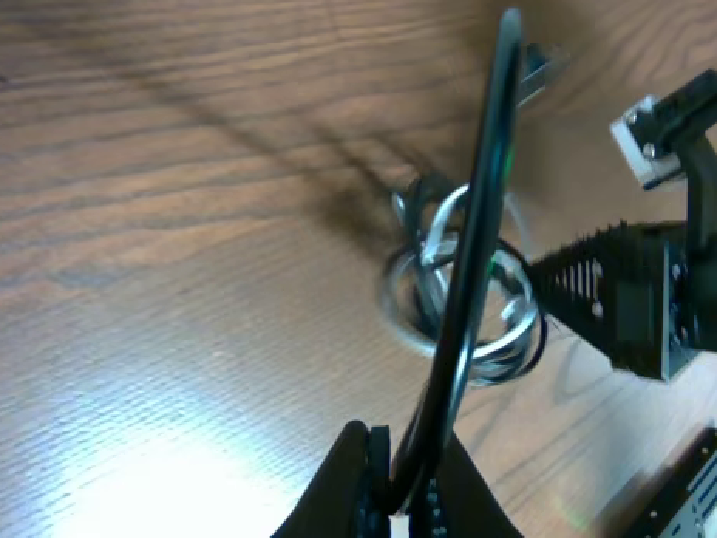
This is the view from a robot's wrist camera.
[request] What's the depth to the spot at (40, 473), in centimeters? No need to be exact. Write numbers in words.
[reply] twenty-three centimetres
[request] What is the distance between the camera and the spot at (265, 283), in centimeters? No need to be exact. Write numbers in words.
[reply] twenty-eight centimetres
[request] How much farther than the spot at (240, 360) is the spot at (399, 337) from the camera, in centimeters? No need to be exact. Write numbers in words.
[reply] five centimetres
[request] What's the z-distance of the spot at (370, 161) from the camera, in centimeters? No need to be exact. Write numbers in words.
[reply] thirty-one centimetres
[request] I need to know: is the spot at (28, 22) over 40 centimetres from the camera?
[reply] no
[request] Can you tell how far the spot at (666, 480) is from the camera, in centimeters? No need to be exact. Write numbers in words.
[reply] forty-nine centimetres
